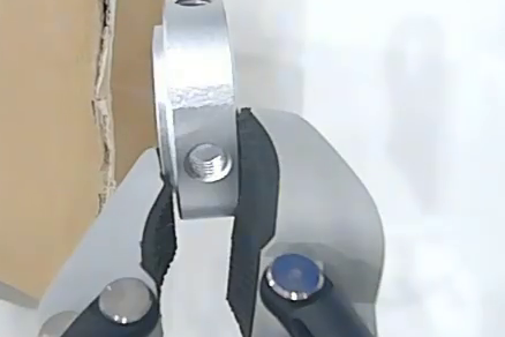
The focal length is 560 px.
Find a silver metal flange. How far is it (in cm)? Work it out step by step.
Location: (190, 42)
Opposite edges: (155, 109), (236, 103)
Apparent span = √((236 − 155)² + (109 − 103)²) = 81 px
Real span ≈ 1.6 cm
Depth = focal length × real span / apparent span = 560 × 1.6 / 81 = 11.1 cm
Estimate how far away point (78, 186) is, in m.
0.24
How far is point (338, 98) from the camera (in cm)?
36.6
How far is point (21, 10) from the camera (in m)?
0.28
